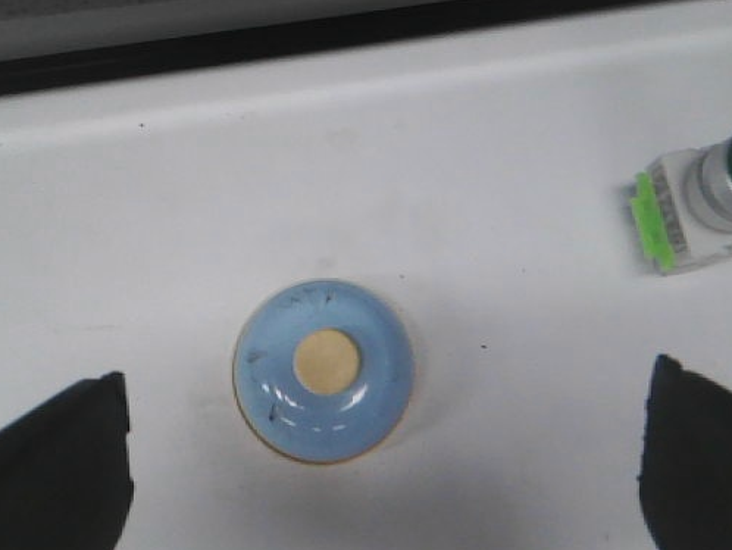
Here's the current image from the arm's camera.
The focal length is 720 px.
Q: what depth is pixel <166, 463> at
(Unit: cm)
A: 25.2 centimetres
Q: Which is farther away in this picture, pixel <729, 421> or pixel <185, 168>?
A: Pixel <185, 168>
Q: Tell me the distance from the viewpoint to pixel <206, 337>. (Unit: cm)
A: 26.2 centimetres
